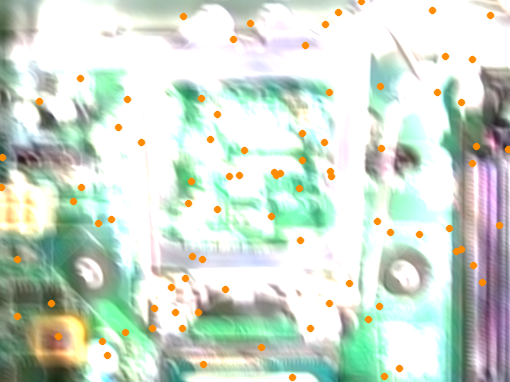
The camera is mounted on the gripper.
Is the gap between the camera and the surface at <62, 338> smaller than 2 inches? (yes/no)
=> No.
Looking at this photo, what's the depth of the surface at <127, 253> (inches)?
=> 6.3 inches.
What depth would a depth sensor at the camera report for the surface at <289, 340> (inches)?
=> 6.3 inches.
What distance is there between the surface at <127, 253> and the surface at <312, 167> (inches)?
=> 1.9 inches.
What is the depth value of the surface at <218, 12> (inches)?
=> 5.2 inches.
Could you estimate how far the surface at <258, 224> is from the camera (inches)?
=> 6.4 inches.
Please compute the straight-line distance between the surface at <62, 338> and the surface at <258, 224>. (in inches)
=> 2.1 inches.
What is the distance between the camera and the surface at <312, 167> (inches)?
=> 6.4 inches.
